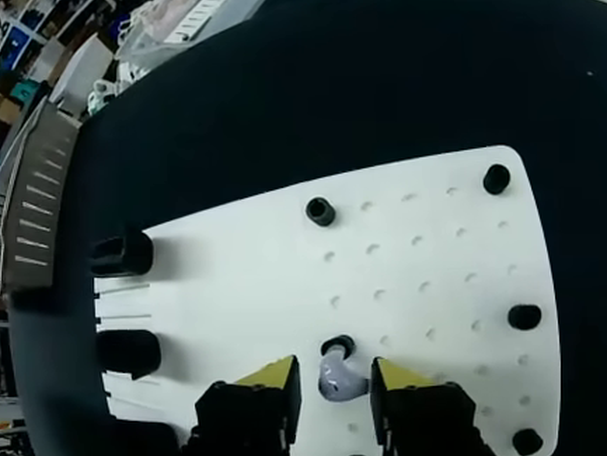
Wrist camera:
I'd like the distance from the camera to pixel x=541, y=59. Roughly 12.0 cm.
Let me know the depth of pixel x=355, y=124. Roughly 15.2 cm.
how far away is pixel x=355, y=124 from pixel x=168, y=376 Roughly 18.3 cm.
Given 10 cm, is pixel x=168, y=376 nearer the camera than that? Return a boolean. False
how far away is pixel x=264, y=295 from the camera in this shot Roughly 13.9 cm.
distance from camera to pixel x=478, y=249? Roughly 10.9 cm.
From where the camera stands, is pixel x=168, y=232 or pixel x=425, y=317 closer? Pixel x=425, y=317.
